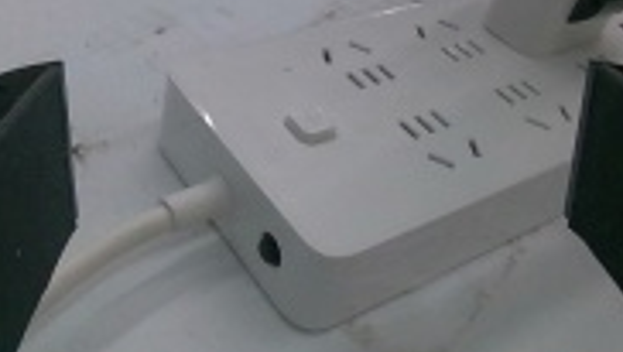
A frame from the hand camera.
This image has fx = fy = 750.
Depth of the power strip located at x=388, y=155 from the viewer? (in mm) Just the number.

208

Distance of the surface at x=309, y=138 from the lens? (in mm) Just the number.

204

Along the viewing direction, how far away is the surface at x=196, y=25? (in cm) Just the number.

29.1

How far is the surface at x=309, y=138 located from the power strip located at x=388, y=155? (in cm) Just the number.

2.2

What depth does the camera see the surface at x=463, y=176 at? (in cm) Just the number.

20.8

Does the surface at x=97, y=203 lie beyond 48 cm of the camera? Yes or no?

no

